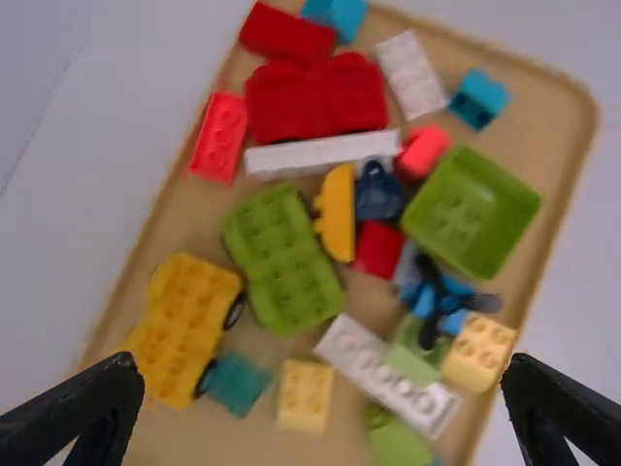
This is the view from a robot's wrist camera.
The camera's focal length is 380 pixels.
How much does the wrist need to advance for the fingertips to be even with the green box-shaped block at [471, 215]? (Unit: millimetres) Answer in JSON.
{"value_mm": 160}
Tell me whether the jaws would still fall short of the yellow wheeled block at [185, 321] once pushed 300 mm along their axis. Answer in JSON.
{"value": false}
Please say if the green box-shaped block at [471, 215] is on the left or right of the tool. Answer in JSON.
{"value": "right"}
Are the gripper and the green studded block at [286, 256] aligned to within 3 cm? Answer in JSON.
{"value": false}
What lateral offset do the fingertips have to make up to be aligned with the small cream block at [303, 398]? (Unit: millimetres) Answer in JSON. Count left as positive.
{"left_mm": 11}
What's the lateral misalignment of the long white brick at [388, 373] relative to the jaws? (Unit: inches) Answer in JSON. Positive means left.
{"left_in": -1.8}
